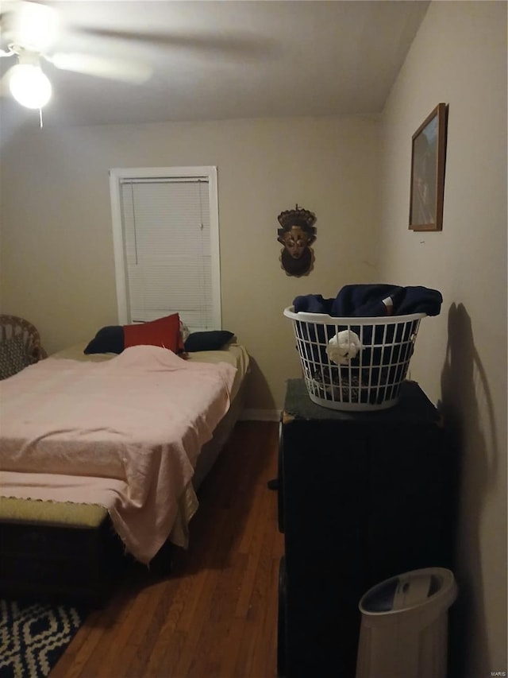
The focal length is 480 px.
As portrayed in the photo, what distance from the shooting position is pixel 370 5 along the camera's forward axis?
1794 mm

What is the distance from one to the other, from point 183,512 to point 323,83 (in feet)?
7.76

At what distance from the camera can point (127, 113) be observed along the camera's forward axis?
127 inches

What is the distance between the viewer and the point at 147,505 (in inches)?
74.4

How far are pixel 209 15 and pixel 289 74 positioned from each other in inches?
31.3

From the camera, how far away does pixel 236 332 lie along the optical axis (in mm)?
3730

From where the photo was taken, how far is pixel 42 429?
2.02 meters

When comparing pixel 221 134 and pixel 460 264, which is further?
pixel 221 134

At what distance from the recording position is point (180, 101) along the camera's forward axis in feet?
9.71

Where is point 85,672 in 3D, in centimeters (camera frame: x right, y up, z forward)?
(-54, -106, 151)

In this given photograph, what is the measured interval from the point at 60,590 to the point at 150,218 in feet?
8.69

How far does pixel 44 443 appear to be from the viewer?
195cm

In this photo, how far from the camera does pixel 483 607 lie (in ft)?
3.61

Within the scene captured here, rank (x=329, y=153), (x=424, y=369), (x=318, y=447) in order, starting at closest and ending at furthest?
1. (x=318, y=447)
2. (x=424, y=369)
3. (x=329, y=153)

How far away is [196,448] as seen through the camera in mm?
2154

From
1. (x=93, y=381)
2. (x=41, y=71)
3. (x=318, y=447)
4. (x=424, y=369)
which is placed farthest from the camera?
(x=93, y=381)

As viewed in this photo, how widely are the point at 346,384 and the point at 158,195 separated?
2851 mm

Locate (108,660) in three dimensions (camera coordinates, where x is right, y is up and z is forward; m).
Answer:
(-0.48, -1.05, 1.56)

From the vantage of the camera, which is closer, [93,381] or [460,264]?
[460,264]

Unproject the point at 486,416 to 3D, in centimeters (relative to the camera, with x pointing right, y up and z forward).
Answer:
(53, -18, 108)

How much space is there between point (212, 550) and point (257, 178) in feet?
8.30

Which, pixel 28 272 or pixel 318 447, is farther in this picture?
pixel 28 272

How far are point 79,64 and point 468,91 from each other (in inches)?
75.3
